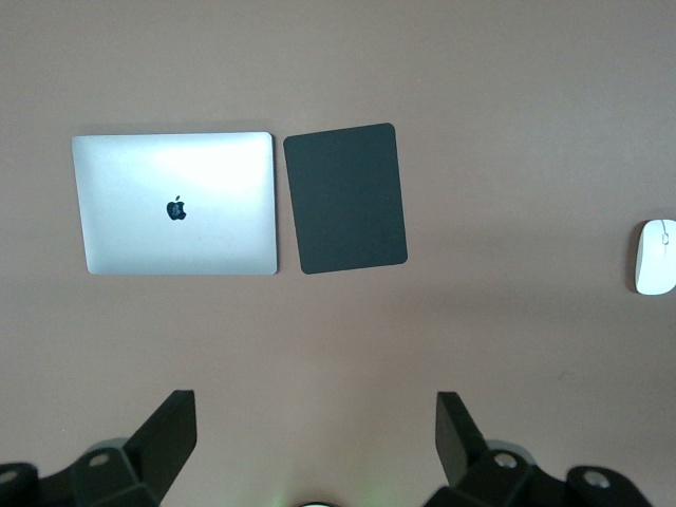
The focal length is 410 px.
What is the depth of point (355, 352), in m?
0.655
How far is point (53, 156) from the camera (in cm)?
61.9
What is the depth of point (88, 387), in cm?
68.7
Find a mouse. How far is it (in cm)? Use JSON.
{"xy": [655, 256], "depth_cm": 58.5}
